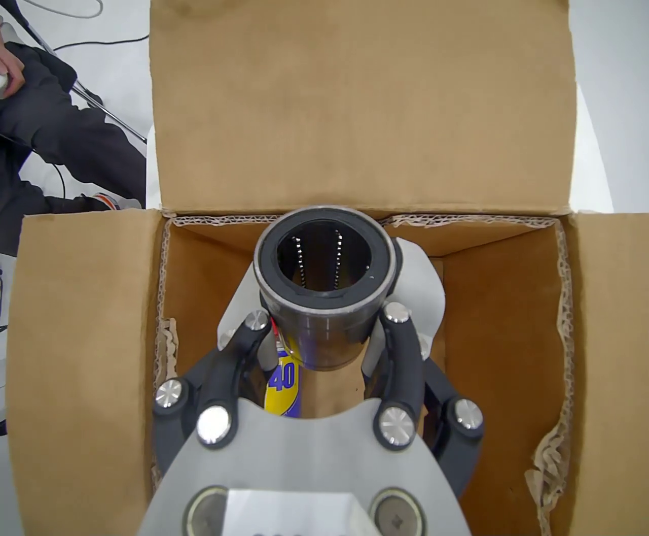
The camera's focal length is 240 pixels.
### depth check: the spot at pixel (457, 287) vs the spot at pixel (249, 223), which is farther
the spot at pixel (457, 287)

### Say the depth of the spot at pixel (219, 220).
14.5 centimeters

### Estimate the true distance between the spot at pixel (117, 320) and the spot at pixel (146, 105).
133.5 centimeters

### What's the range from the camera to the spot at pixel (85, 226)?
14.8 centimeters

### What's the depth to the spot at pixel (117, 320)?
14.0 centimeters

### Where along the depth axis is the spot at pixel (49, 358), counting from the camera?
14.4 centimeters

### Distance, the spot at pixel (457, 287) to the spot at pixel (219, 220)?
22.6 centimeters

